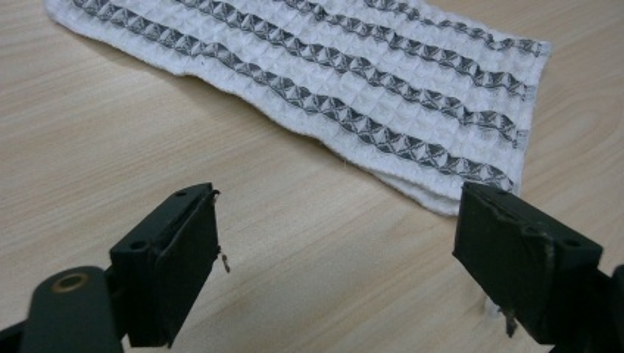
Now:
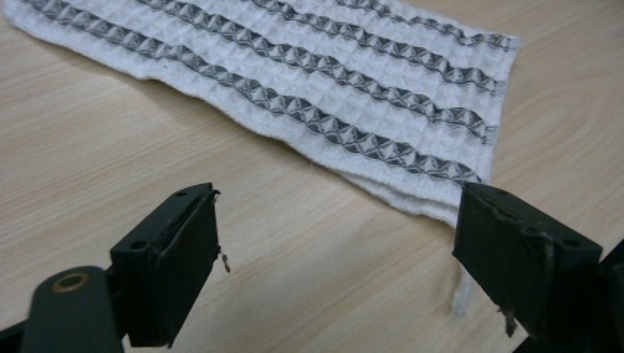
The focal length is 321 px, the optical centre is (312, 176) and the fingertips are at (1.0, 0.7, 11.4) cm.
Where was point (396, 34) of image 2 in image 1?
[426, 37]
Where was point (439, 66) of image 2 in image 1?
[469, 70]
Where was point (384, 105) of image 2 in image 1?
[416, 106]
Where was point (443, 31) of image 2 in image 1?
[473, 35]
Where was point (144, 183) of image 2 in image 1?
[182, 176]
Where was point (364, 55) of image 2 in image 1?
[395, 57]
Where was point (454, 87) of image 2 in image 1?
[484, 91]
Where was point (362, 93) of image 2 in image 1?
[394, 94]
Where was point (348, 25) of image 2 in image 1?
[378, 27]
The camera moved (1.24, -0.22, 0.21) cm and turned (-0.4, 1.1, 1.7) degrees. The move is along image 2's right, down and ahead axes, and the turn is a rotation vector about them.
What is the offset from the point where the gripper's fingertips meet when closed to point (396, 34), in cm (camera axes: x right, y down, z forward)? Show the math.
Match in image 1: (426, 37)
Lens distortion: small
Without the rotation = (426, 37) rotated by (0.4, -1.1, -1.7) degrees = (415, 32)
Parallax in x = 415 - 396 = 19 px
Pixels from centre = 415 - 312 = 103 px
Depth = (focal length * move right - pixels from centre * move ahead) / parallax = (321 * 1.24 - 103 * 0.21) / 19 = (398.04 - 21.63) / 19 = 376.41 / 19 = 19.8 cm
Right of the camera ~ 5.3 cm
Down from the camera ~ -8.9 cm
From the fingertips = (right, down, depth) - fingertips = (5.3, -8.9, 19.8) - (1.0, 0.7, 11.4) = (4.3, -9.6, 8.4) cm
Would the fingertips close on that exact spot? no
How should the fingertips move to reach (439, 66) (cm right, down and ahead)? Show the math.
Match in image 1: (469, 70)
Lens distortion: small
Without the rotation = (469, 70) rotated by (0.4, -1.1, -1.7) degrees = (459, 64)
Parallax in x = 459 - 439 = 20 px
Pixels from centre = 459 - 312 = 147 px
Depth = (focal length * move right - pixels from centre * move ahead) / parallax = (321 * 1.24 - 147 * 0.21) / 20 = (398.04 - 30.87) / 20 = 367.17 / 20 = 18.4 cm
Right of the camera = (x - centre x) * depth / focal length = (439 - 312) * 18.4 / 321 = 7.3 cm
Down from the camera = (y - centre y) * depth / focal length = (66 - 176) * 18.4 / 321 = -6.3 cm
From the fingertips = (right, down, depth) - fingertips = (7.3, -6.3, 18.4) - (1.0, 0.7, 11.4) = (6.3, -7.0, 7.0) cm
Would the fingertips close on that exact spot? no
